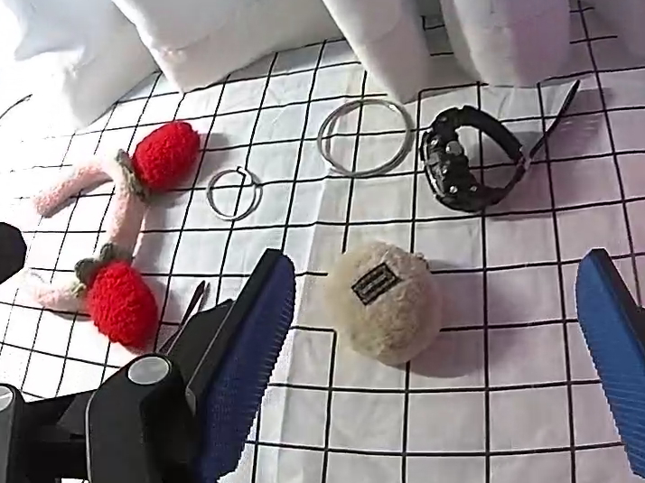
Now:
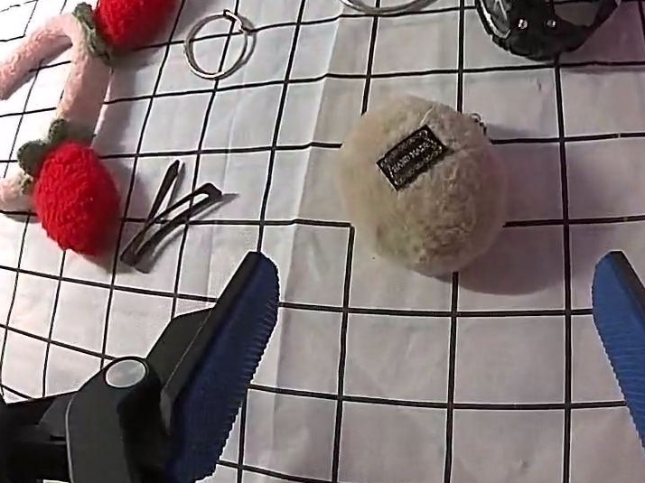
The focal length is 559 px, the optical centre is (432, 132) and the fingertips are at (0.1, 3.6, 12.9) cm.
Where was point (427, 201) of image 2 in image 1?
[385, 312]
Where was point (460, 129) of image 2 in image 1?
[407, 265]
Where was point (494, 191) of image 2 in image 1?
[431, 307]
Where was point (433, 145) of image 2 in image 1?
[388, 276]
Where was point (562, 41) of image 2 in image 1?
[484, 198]
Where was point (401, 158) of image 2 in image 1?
[367, 284]
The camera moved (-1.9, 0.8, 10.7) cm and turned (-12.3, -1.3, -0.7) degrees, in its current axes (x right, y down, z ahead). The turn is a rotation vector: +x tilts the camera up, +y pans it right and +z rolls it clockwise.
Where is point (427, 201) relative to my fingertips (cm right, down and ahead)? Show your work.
Match in image 1: (385, 312)
Lens distortion: too large to triangulate
Estimated depth ≈ 20.7 cm
Right of the camera = (x − centre x) × depth / focal length = (427 − 432) × 20.7 / 559 = -0.2 cm
Down from the camera = (y − centre y) × depth / focal length = (201 − 132) × 20.7 / 559 = 2.6 cm
Offset = (right, down, depth) − fingertips = (-0.2, 2.6, 20.7) − (0.1, 3.6, 12.9) = (-0.3, -1.0, 7.8) cm
Between the fingers? no
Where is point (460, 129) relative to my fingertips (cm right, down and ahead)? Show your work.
Match in image 1: (407, 265)
Lens distortion: small
With the camera's turn undone = (407, 265) rotated by (12.3, 1.3, 0.7) degrees = (419, 142)
Parallax in x = 419 − 460 = -41 px
Pixels from centre = 419 − 432 = -13 px
Depth = (focal length × move right − pixels from centre × move ahead) / parallax = (559 × (-1.9) − (-13) × 10.7) / (-41) = (-1062.1 − (-139.1)) / (-41) = -923 / (-41) = 22.5 cm
Right of the camera = (x − centre x) × depth / focal length = (460 − 432) × 22.5 / 559 = 1.1 cm
Down from the camera = (y − centre y) × depth / focal length = (129 − 132) × 22.5 / 559 = -0.1 cm
Offset = (right, down, depth) − fingertips = (1.1, -0.1, 22.5) − (0.1, 3.6, 12.9) = (1.0, -3.7, 9.6) cm
Between the fingers? no
